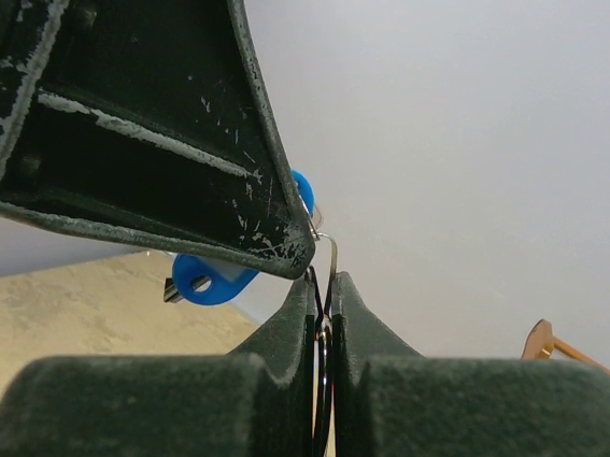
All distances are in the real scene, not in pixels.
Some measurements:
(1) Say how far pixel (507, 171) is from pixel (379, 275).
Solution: about 270 millimetres
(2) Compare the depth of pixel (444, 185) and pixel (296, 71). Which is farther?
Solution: pixel (296, 71)
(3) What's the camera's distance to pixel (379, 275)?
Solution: about 738 millimetres
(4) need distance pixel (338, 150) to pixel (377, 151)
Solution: about 72 millimetres
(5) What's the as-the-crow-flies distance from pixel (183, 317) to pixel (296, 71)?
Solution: about 487 millimetres
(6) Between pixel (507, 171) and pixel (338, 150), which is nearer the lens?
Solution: pixel (507, 171)
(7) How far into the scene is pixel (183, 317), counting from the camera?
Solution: about 752 millimetres
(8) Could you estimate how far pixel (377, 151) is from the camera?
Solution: about 721 millimetres
